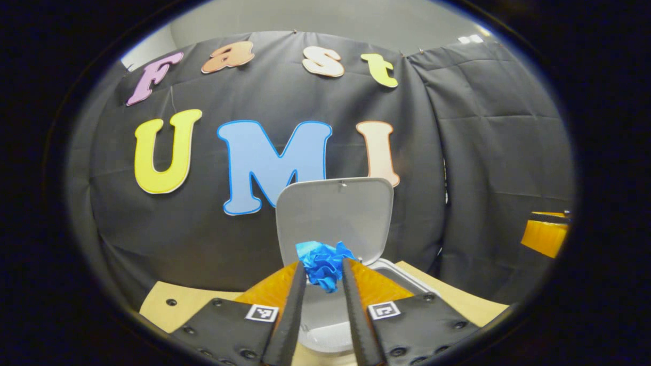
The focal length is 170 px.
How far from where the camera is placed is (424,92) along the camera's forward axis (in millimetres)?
677

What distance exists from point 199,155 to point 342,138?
525 mm

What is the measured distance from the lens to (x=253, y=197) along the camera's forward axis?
52.8cm

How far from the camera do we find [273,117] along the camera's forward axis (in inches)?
20.97

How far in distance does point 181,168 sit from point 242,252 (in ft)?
1.321

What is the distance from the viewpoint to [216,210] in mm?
485

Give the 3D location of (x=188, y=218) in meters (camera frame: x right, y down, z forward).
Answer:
(-0.472, 0.138, 0.440)

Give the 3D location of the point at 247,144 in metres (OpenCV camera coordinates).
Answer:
(-0.254, -0.144, 0.502)

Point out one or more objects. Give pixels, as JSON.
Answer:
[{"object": "white desktop garbage bin", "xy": [325, 322]}]

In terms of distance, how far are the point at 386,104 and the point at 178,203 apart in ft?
3.219

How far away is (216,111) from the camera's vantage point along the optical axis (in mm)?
464

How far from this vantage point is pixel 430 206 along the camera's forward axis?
70.5 cm

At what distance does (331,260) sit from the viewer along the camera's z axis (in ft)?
0.436

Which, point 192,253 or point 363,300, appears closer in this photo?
point 363,300

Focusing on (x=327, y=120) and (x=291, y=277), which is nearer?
(x=291, y=277)

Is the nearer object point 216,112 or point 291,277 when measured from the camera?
point 291,277

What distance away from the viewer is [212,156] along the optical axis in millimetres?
475

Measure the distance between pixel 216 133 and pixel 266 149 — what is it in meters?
0.198
